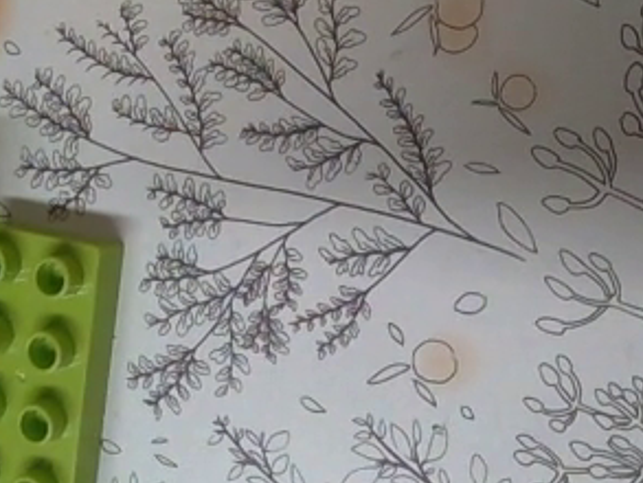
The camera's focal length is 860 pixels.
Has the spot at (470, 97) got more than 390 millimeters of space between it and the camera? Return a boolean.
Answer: false
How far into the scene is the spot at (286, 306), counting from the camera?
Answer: 180 millimeters
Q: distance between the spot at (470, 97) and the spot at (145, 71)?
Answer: 71 millimeters
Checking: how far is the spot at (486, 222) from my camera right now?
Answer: 165 millimeters
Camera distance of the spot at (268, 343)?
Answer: 181 millimeters
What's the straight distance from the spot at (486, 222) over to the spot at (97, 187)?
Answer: 86 millimeters
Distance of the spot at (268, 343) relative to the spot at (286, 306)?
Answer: 9 millimeters
